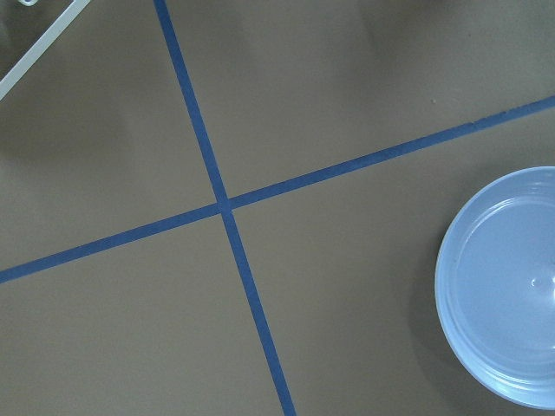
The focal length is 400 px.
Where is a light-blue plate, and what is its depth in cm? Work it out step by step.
Position in the image: (506, 286)
Edge pixels: (494, 180), (494, 393)
Size in pixels = 393 - 180 = 213 px
Real size: about 18.4 cm
Depth = focal length * real size / size in pixels = 400 * 18.4 / 213 = 34.6 cm
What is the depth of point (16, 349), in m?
0.35
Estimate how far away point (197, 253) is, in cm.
35.4
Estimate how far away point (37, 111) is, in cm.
35.4
